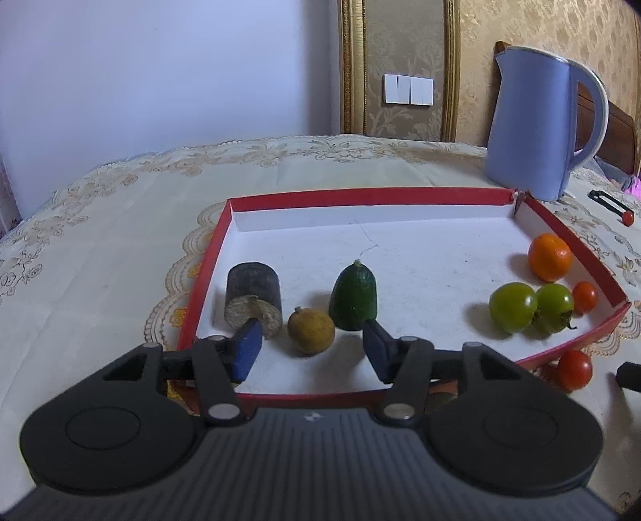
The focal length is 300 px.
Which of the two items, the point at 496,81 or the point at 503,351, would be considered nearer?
the point at 503,351

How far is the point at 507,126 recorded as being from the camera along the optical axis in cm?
34.1

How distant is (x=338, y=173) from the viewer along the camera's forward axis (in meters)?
0.39

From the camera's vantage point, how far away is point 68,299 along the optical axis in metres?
0.20

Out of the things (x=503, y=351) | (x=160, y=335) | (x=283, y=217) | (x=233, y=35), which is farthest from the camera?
(x=233, y=35)

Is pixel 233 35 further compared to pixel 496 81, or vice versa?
pixel 496 81

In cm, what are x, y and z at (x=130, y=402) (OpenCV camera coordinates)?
(-4.4, 3.6, 5.6)

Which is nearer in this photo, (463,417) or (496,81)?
(463,417)

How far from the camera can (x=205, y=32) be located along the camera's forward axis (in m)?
0.63

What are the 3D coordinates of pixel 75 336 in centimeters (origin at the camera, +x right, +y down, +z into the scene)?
(-17.6, 6.1, 16.4)

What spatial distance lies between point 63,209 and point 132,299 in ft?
1.10

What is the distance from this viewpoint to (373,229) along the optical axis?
0.868 ft

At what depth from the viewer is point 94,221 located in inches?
12.39

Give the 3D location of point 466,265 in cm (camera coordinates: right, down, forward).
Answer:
(12.5, 1.0, 22.1)

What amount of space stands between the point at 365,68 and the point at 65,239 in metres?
0.79

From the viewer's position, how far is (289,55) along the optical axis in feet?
2.35

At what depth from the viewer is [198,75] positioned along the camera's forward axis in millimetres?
690

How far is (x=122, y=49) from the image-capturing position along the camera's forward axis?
577mm

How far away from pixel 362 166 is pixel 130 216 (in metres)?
0.32

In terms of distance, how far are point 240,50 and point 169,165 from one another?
1.538 feet

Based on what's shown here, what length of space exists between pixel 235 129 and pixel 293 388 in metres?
0.82

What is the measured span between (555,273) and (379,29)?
78.6 cm

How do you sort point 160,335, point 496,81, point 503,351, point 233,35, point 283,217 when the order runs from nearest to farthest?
point 503,351 < point 160,335 < point 283,217 < point 233,35 < point 496,81
